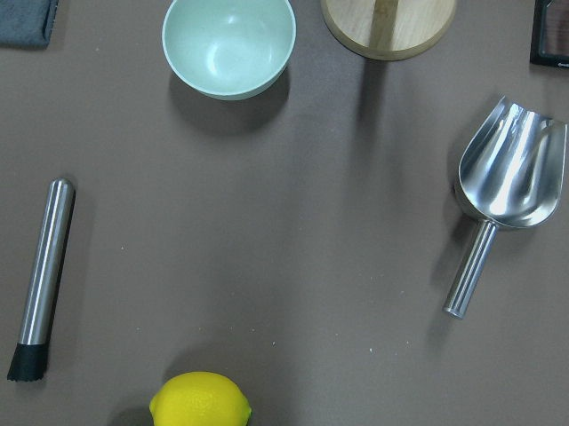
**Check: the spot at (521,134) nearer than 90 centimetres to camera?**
Yes.

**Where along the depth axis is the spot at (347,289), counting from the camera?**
The camera sees the spot at (347,289) at a depth of 42.1 centimetres.

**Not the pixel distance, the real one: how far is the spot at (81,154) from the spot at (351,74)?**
distance from the spot at (81,154) to the spot at (351,74) is roughly 31.3 centimetres

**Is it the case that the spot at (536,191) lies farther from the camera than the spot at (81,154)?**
No.

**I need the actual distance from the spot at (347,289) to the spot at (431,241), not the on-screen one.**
In the real scene, the spot at (347,289) and the spot at (431,241) are separated by 10.0 centimetres, point to point.

